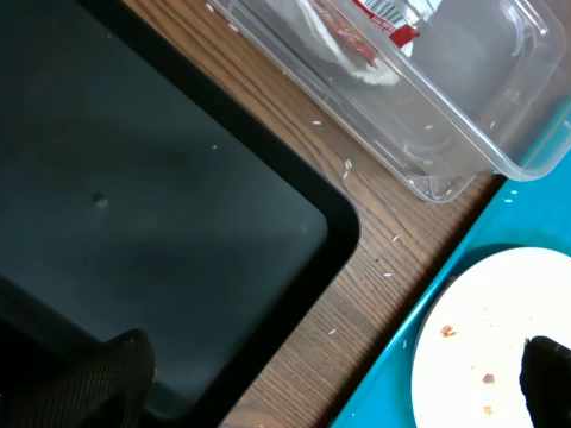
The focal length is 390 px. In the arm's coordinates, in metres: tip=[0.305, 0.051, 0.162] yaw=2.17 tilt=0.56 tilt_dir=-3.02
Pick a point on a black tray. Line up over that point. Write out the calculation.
Black tray: pixel (151, 221)
Going straight down, the gripper lands at: (267, 272)
Gap right in the picture ≈ -0.072 m
Gap up in the picture ≈ 0.033 m
Picture right, in the arm's axes = (cos(yaw), sin(yaw)) = (cos(2.17), sin(2.17)) = (-0.564, 0.826)
Picture up, in the arm's axes = (-sin(yaw), cos(yaw)) = (-0.826, -0.564)
Move = gap right × picture right + gap up × picture up = -0.072 × (-0.564, 0.826) + 0.033 × (-0.826, -0.564) = (0.013, -0.078) m
New position = tip + move = (0.305, 0.051) + (0.013, -0.078) = (0.318, -0.027) m
Length of the move = √(0.013² + (-0.078)²) = 0.079 m
Lined up already (within 0.02 m)? 0.079 ≥ 0.02, so no
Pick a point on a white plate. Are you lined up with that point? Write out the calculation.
White plate: pixel (529, 295)
Going straight down, the gripper lands at: (267, 272)
Gap right in the picture ≈ 0.200 m
Gap up in the picture ≈ -0.021 m
Picture right, in the arm's axes = (cos(yaw), sin(yaw)) = (cos(2.17), sin(2.17)) = (-0.564, 0.826)
Picture up, in the arm's axes = (-sin(yaw), cos(yaw)) = (-0.826, -0.564)
Move = gap right × picture right + gap up × picture up = 0.200 × (-0.564, 0.826) + (-0.021) × (-0.826, -0.564) = (-0.095, 0.177) m
New position = tip + move = (0.305, 0.051) + (-0.095, 0.177) = (0.210, 0.228) m
Length of the move = √((-0.095)² + 0.177²) = 0.201 m
Lined up (within 0.02 m)? 0.201 ≥ 0.02, so no
